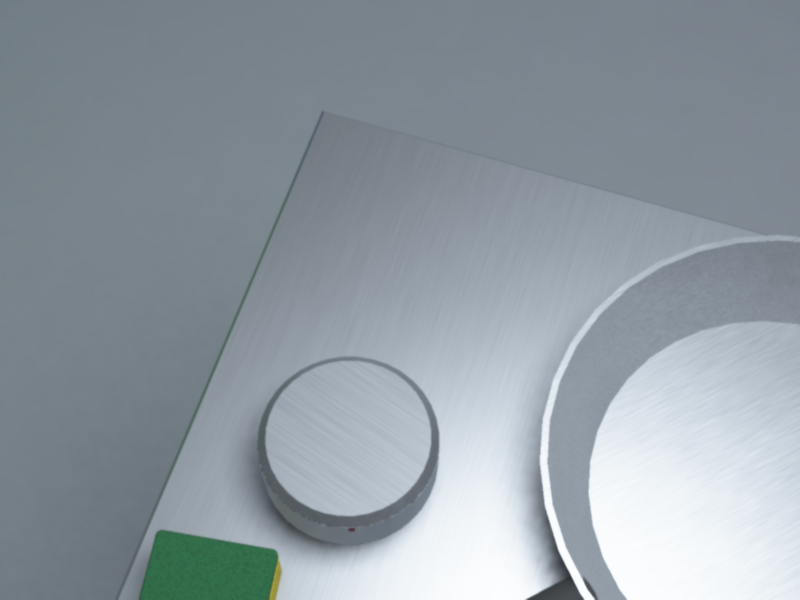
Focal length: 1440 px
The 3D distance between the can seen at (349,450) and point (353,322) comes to 9 centimetres.
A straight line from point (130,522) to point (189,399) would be 13 centimetres long.
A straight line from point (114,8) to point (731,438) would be 108 centimetres long.
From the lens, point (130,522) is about 132 centimetres away.
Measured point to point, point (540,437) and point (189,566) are 18 centimetres apart.
